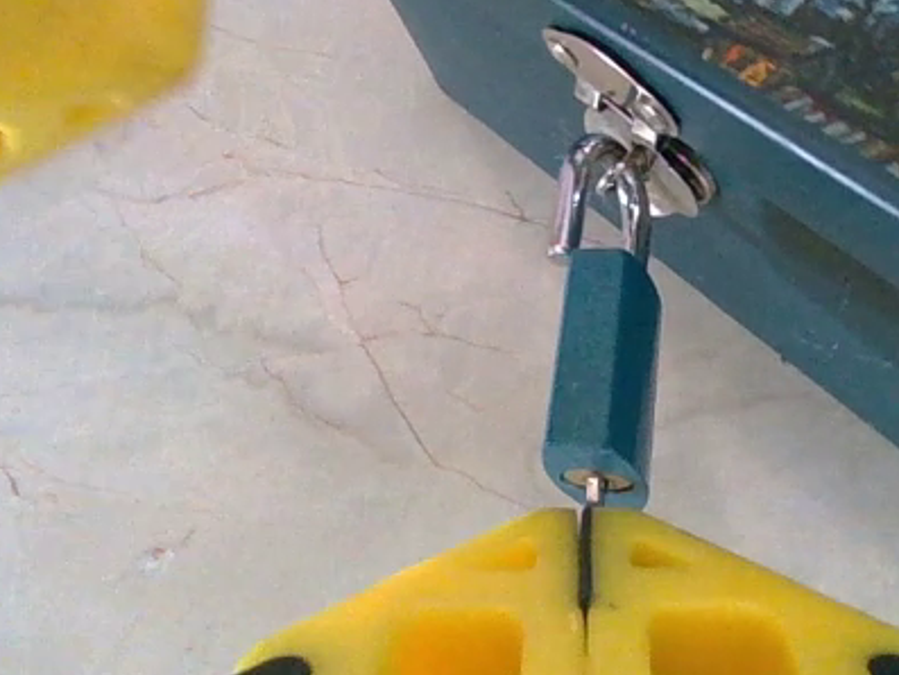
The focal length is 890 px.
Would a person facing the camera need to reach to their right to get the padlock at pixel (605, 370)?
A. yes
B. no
B. no
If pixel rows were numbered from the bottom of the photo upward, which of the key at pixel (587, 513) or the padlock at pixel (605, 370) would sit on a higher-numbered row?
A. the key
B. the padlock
B. the padlock
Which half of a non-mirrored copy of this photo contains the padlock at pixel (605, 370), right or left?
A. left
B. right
B. right
